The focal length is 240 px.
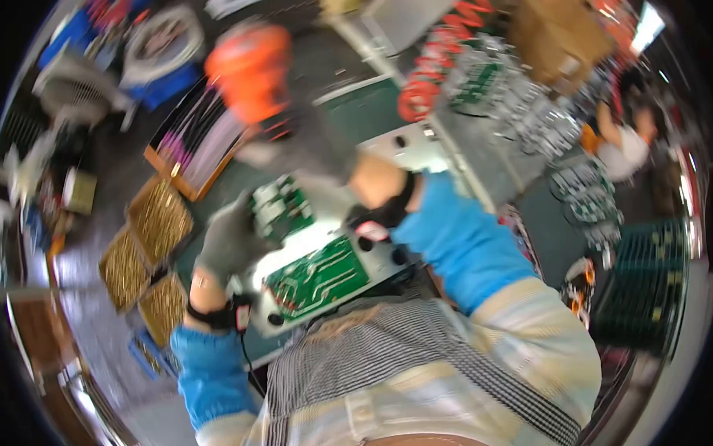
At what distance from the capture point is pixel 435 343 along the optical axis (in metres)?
0.204

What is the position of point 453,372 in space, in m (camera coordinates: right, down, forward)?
(0.083, 0.129, 0.166)

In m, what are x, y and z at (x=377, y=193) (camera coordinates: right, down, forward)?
(0.023, -0.033, 0.264)

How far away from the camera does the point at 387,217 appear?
0.283 m

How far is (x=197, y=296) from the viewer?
0.928 ft

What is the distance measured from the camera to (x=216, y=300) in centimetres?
29.4

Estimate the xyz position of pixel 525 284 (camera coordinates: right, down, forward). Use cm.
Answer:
(17.7, 6.5, 20.2)

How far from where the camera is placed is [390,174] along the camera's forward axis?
10.50 inches

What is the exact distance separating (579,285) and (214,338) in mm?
1262

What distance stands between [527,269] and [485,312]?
0.256ft

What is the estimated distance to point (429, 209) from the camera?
0.858 ft

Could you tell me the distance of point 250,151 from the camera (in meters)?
0.193

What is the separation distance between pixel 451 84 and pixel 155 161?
0.878 metres

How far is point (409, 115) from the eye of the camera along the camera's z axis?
54.9 centimetres

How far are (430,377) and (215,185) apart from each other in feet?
1.920

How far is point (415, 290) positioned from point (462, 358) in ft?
0.895

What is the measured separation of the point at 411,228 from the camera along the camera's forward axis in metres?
0.269

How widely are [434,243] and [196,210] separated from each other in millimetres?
547
